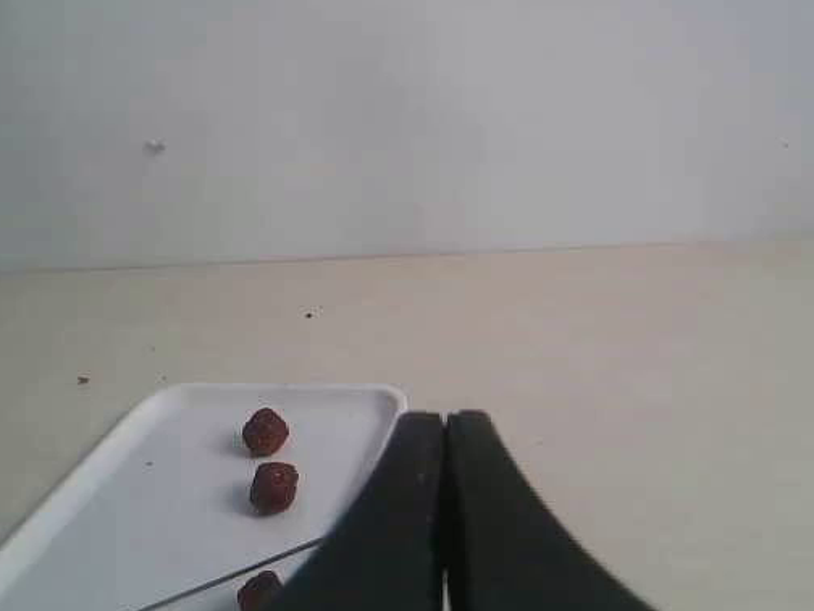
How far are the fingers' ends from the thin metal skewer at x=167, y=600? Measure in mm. About 315 millimeters from the thin metal skewer at x=167, y=600.
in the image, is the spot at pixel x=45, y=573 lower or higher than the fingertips The spot at pixel x=45, y=573 is lower in the image.
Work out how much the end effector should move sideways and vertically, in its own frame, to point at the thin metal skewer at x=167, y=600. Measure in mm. Aligning the claw with the thin metal skewer at x=167, y=600 in gripper coordinates takes 125 millimeters to the left and 213 millimeters down.
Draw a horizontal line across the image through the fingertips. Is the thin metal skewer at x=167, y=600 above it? No.
